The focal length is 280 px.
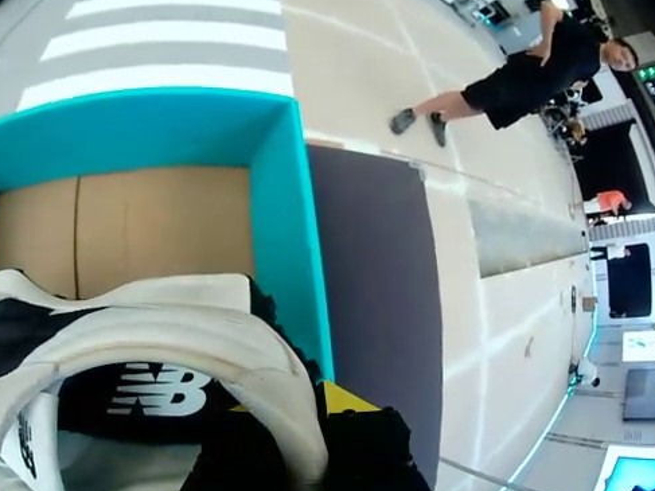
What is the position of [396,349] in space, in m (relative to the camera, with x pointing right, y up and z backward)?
(0.107, -0.155, -0.403)

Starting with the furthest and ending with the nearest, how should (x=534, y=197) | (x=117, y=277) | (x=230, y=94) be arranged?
1. (x=534, y=197)
2. (x=117, y=277)
3. (x=230, y=94)

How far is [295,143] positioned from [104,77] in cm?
139.6

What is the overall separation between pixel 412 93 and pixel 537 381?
342.2 centimetres

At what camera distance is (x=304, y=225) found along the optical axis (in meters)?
0.206

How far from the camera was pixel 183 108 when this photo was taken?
18.9 centimetres

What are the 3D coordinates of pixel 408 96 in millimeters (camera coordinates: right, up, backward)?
(610, 1123, -1852)

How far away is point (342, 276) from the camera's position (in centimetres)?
37.7

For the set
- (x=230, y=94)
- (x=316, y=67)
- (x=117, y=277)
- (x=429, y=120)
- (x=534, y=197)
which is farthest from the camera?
(x=534, y=197)

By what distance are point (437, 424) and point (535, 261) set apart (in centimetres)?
317.3

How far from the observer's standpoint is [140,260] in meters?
0.250

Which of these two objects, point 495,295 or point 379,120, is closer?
point 379,120

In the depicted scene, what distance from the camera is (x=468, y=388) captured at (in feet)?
5.532

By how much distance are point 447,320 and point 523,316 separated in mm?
1405

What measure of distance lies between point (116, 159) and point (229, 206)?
0.142 m

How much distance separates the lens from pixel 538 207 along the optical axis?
9.841 feet

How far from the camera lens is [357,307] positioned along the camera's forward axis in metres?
0.381

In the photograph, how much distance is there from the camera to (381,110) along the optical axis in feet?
5.439

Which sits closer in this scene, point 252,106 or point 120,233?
point 252,106

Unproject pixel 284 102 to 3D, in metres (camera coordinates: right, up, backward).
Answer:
(-0.033, 0.120, -0.215)

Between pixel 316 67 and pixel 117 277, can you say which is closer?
pixel 117 277

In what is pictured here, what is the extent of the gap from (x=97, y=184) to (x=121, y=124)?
0.105 metres

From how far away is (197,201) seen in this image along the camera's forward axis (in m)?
0.290
